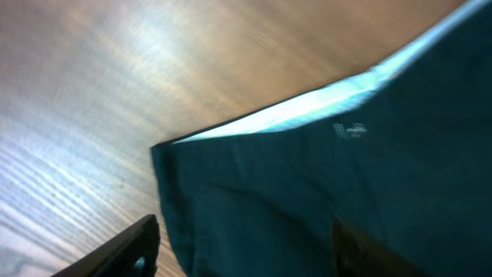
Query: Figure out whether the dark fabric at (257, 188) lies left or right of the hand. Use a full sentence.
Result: To center on the dark fabric at (257, 188), the arm must translate right.
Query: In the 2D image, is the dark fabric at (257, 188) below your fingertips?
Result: No.
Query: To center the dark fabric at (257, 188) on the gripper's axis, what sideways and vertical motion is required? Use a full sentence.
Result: Aligning the claw with the dark fabric at (257, 188) in the gripper's own frame takes 0.012 m to the right and 0.101 m down.
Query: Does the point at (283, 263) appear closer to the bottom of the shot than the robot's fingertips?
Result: Yes.
